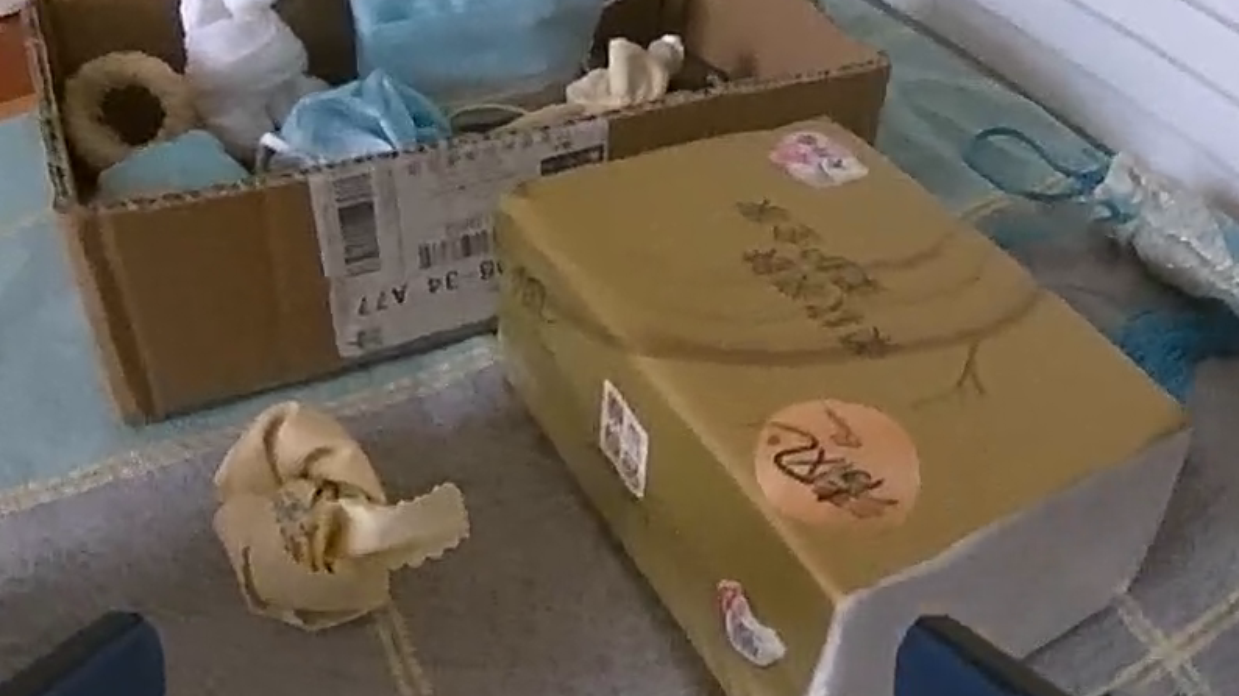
If this photo were printed on thin paper and viewed from the printed side, on which side would the beige scrunchie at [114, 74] be: left or right?
A) left
B) right

A

The beige scrunchie lands on which side, left or right, if the image is flipped top-to-bottom?
A) left
B) right

A

